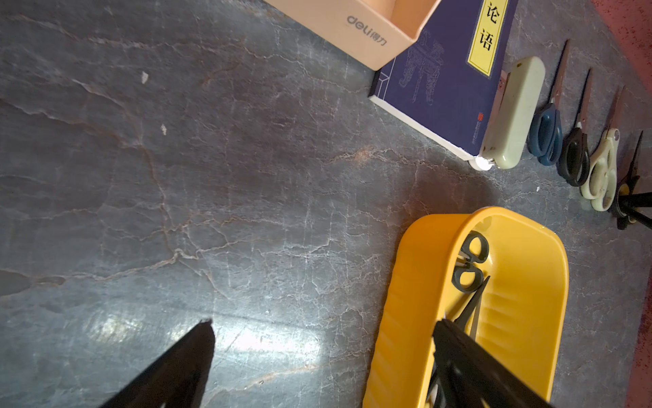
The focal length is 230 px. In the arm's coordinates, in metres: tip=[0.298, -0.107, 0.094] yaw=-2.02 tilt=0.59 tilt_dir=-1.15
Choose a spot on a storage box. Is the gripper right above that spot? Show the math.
Storage box: pixel (372, 36)
Where the gripper would land: (278, 270)
Error right in the image ≈ 0.059 m
Error up in the image ≈ 0.157 m
Image right, in the arm's axes = (cos(yaw), sin(yaw)) = (cos(-2.02), sin(-2.02)) = (-0.434, -0.901)
Image up, in the arm's axes = (-sin(yaw), cos(yaw)) = (0.901, -0.434)
Move = error right * image right + error up * image up = 0.059 * (-0.434, -0.901) + 0.157 * (0.901, -0.434) = (0.116, -0.121) m
Target = tip + move = (0.298, -0.107) + (0.116, -0.121) = (0.414, -0.228) m
Length of the move = sqrt(0.116^2 + (-0.121)^2) = 0.168 m
Lined up (within 0.02 m)? 0.168 >= 0.02, so no
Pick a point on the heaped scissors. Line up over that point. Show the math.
Heaped scissors: pixel (544, 136)
Where the gripper would land: (278, 270)
Error right in the image ≈ 0.340 m
Error up in the image ≈ 0.124 m
Image right, in the arm's axes = (cos(yaw), sin(yaw)) = (cos(-2.02), sin(-2.02)) = (-0.434, -0.901)
Image up, in the arm's axes = (-sin(yaw), cos(yaw)) = (0.901, -0.434)
Move = error right * image right + error up * image up = 0.340 * (-0.434, -0.901) + 0.124 * (0.901, -0.434) = (-0.036, -0.360) m
Target = tip + move = (0.298, -0.107) + (-0.036, -0.360) = (0.262, -0.467) m
Length of the move = sqrt((-0.036)^2 + (-0.360)^2) = 0.362 m
Lined up to begin with (within 0.02 m)? 0.362 >= 0.02, so no
